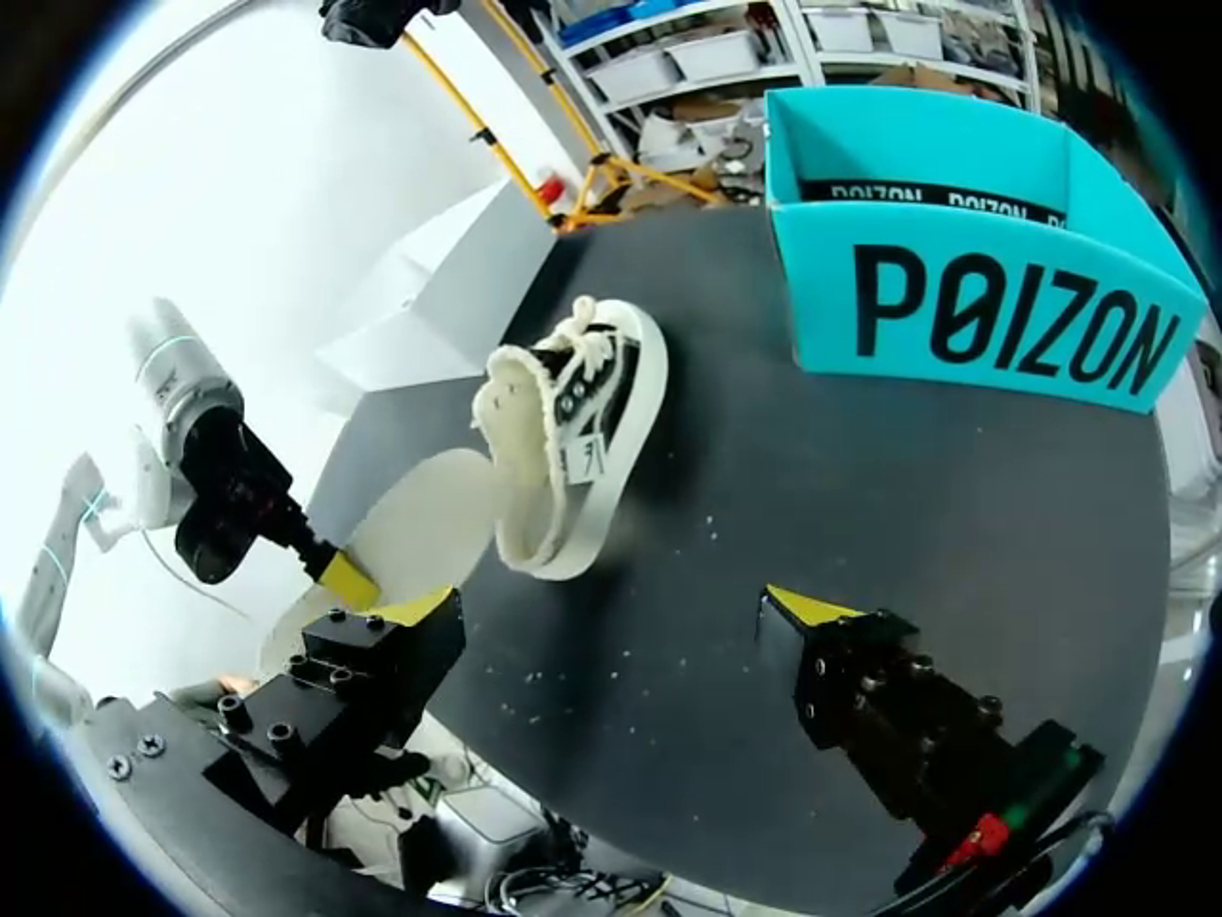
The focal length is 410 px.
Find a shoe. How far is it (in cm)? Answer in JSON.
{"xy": [566, 409], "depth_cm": 27.4}
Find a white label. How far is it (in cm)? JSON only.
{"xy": [583, 457], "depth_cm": 29.0}
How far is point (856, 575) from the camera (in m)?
0.217
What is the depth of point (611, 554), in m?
0.306
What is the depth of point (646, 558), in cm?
29.1
